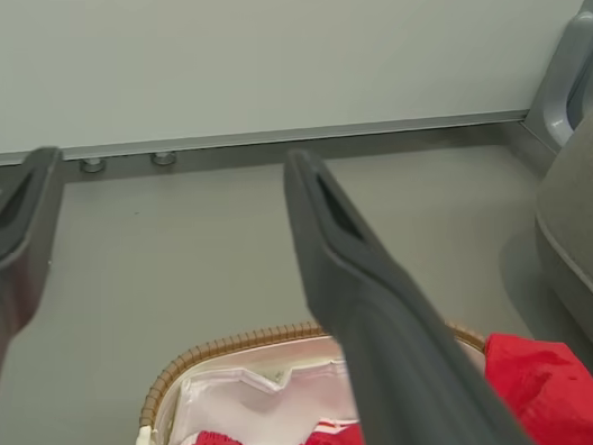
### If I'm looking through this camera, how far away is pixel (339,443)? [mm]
Estimated at 476 mm.

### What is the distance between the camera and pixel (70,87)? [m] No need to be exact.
About 0.60 m.

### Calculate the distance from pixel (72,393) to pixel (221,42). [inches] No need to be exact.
Somewhere around 16 in.

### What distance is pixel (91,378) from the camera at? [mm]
Its depth is about 551 mm.

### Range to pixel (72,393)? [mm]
About 536 mm.

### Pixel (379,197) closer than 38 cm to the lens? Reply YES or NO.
NO

